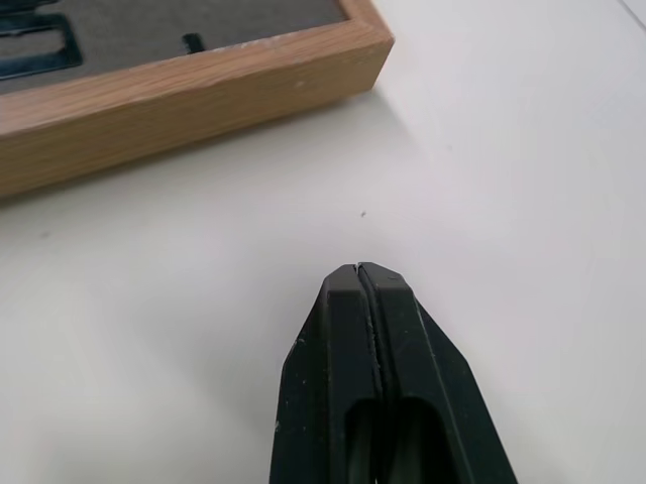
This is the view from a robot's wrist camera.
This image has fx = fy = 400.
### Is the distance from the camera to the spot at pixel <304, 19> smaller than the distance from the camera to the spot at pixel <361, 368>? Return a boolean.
False

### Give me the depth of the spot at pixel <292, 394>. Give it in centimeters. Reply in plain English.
From the lens, the spot at pixel <292, 394> is about 6.1 centimeters away.

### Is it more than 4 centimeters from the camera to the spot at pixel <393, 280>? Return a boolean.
True

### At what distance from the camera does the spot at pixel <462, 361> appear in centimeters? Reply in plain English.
The spot at pixel <462, 361> lies at roughly 6.5 centimeters from the camera.

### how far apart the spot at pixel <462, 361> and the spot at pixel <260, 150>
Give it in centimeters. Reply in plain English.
The distance separating the spot at pixel <462, 361> and the spot at pixel <260, 150> is roughly 8.4 centimeters.

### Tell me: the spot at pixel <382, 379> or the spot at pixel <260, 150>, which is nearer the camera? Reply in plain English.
Looking at the spot at pixel <382, 379> and the spot at pixel <260, 150>, what sits nearer the lens is the spot at pixel <382, 379>.

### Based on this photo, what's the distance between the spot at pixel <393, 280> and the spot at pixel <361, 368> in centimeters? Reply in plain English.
Measured point to point, the spot at pixel <393, 280> and the spot at pixel <361, 368> are 2.2 centimeters apart.

